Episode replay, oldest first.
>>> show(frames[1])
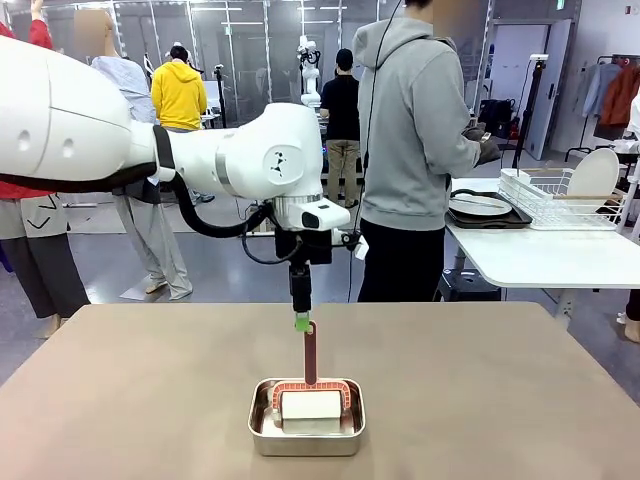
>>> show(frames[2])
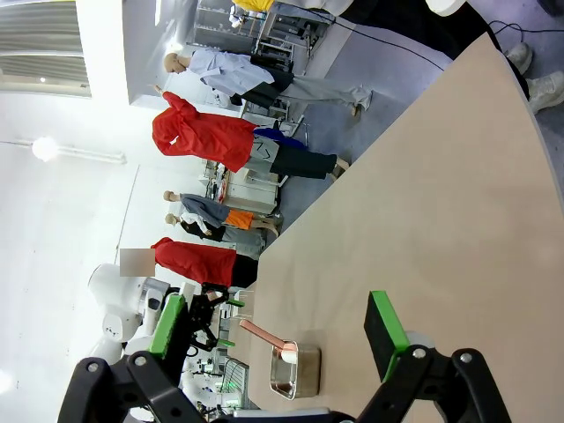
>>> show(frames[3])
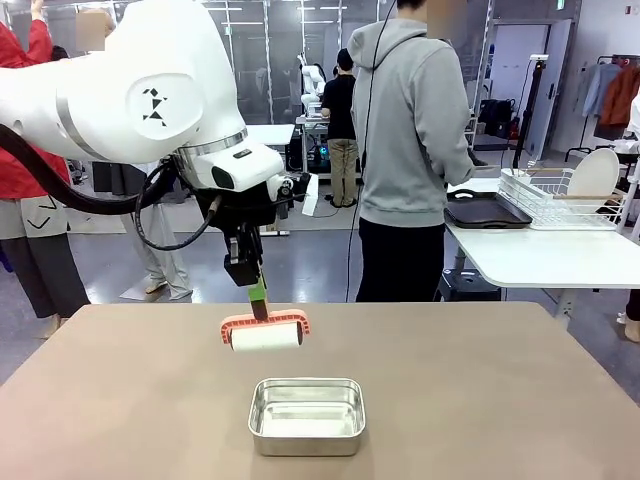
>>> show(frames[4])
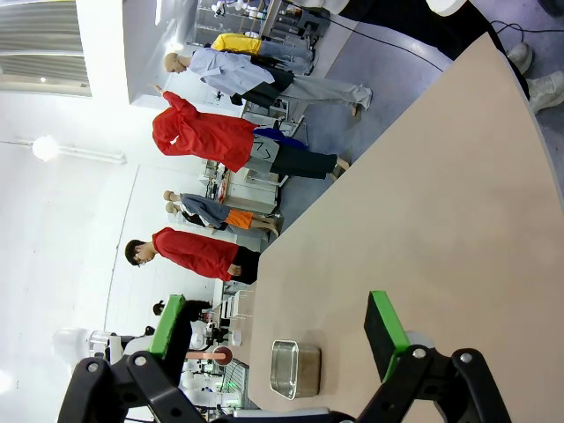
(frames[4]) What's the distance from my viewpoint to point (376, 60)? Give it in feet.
8
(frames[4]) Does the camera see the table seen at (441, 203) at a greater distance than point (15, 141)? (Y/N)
N
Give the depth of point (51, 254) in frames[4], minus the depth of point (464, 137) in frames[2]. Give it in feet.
12
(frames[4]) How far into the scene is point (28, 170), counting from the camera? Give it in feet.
14
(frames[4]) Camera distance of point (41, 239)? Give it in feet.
14
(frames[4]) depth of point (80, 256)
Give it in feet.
14
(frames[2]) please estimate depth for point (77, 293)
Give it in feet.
14
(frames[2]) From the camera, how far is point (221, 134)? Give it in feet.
8
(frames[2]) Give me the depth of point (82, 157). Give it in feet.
15
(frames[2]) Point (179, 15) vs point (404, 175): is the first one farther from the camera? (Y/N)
Y
